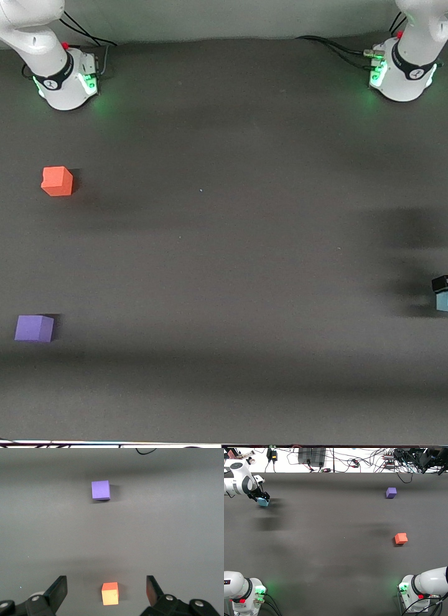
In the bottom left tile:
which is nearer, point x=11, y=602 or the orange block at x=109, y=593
Point x=11, y=602.
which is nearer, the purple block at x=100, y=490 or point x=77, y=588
The purple block at x=100, y=490.
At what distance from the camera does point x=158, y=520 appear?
0.544 m.
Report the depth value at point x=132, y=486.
0.535 m.
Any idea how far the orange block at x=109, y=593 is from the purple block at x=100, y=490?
0.396 m.
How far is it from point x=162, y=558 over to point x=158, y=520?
0.158 m.
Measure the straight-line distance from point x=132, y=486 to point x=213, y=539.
0.391 m.
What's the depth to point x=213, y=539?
0.539 m.
